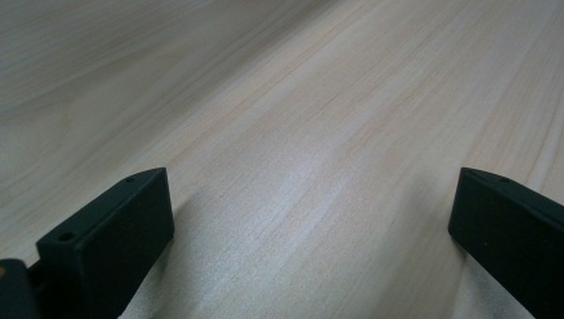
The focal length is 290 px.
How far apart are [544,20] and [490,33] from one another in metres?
0.05

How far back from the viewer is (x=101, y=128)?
157 mm

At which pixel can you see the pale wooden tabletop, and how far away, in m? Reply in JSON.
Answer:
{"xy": [319, 100], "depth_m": 0.175}

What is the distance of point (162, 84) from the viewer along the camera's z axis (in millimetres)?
175

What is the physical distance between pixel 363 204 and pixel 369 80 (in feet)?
0.28

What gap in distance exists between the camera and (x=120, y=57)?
189 mm

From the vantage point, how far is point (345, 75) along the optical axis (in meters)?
0.19

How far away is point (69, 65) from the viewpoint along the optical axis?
0.605 ft

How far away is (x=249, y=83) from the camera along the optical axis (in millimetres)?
178

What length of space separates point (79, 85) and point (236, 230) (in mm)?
135

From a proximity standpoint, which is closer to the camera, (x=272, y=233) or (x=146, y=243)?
(x=146, y=243)

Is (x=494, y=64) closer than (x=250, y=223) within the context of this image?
No

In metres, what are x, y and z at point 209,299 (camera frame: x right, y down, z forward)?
(-0.030, 0.058, 0.119)

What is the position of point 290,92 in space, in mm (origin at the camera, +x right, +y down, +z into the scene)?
(5, -41, 177)

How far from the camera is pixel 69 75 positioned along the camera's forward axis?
180 millimetres

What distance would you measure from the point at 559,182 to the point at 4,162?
0.924ft

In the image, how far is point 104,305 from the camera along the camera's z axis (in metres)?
0.06

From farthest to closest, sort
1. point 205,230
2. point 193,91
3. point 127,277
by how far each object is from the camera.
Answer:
point 193,91, point 205,230, point 127,277
